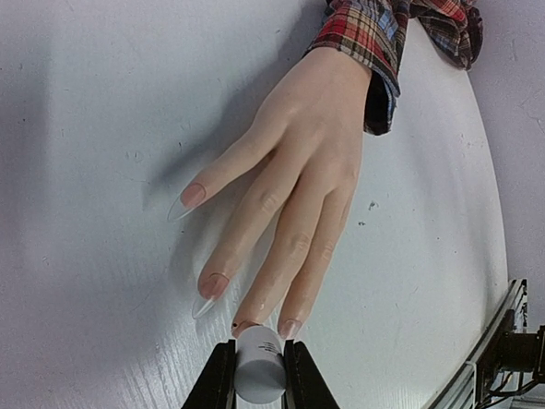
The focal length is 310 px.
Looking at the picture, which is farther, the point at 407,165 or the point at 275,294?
the point at 407,165

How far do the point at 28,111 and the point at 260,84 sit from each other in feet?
0.451

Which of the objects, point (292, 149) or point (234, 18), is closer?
point (292, 149)

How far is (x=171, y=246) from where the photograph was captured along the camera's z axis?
14.5 centimetres

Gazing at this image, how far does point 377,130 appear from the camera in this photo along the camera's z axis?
0.226 m

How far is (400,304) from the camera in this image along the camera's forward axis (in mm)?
246

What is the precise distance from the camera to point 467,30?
0.434m

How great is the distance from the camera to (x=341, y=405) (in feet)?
0.635

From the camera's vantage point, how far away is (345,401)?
196 millimetres

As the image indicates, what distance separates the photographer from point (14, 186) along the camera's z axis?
0.343ft

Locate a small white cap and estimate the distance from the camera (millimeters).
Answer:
[258, 361], 77 millimeters

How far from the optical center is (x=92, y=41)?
0.131 m

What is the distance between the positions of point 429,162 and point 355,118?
180 millimetres

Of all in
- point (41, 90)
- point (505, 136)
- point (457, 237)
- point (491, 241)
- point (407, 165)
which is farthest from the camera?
point (505, 136)

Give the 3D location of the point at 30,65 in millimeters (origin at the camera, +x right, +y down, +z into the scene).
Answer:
(-118, -68, 111)

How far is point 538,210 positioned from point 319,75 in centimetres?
56.0

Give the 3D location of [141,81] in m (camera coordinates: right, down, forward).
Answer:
(-0.068, -0.064, 0.146)

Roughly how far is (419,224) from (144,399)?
26.5cm
